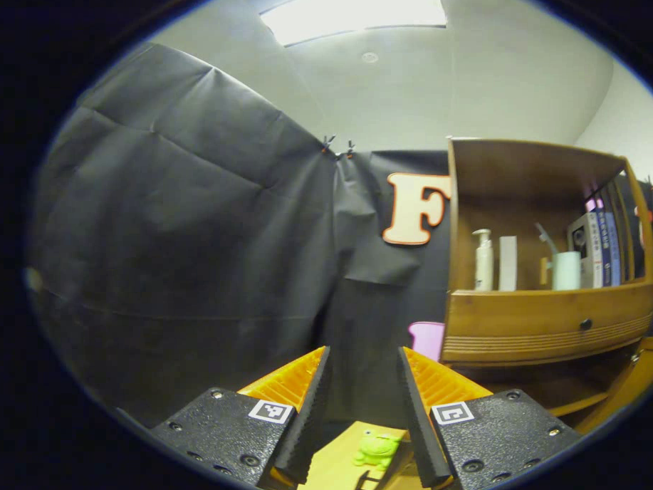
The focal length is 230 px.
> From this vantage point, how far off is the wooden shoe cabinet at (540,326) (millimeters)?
132 mm
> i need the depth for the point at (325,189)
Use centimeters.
81.3 cm
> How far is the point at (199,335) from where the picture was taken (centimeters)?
39.9 cm
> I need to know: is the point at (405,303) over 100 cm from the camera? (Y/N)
N
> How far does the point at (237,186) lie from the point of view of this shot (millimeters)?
532 mm
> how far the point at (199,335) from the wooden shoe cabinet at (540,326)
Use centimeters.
56.2 cm
